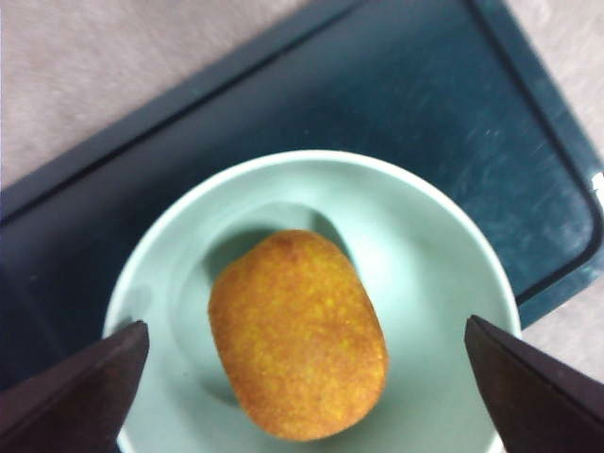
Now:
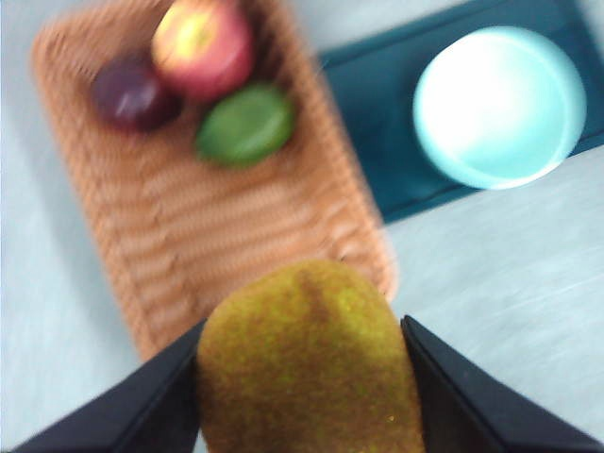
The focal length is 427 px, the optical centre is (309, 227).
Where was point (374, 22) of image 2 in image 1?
[57, 140]
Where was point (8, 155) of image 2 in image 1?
out of view
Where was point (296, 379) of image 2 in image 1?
moved
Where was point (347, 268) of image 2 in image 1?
moved
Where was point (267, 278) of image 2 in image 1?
moved
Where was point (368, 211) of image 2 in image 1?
out of view
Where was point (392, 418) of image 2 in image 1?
moved
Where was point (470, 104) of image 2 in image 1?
hidden
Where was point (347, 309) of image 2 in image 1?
moved
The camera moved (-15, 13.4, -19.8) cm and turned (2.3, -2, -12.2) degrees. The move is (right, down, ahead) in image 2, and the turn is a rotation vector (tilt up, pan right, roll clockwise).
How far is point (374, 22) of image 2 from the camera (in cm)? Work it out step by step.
Same point in image 1: (57, 140)
Lens distortion: small
Corrected for the turn = (57, 140) rotated by (-2.3, 2, 12.2) degrees = (100, 111)
Parallax in x = 100 - 374 = -274 px
Pixels from centre = 100 - 309 = -209 px
Depth = (focal length × move right - pixels from centre × move ahead) / parallax = (427 × (-15) - (-209) × (-19.8)) / (-274) = (-6405 - 4138.2) / (-274) = -10543.2 / (-274) = 38.5 cm
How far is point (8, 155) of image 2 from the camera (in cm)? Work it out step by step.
Same point in image 1: out of view, so can't triangulate
Depth by eye ≈ 37.7 cm
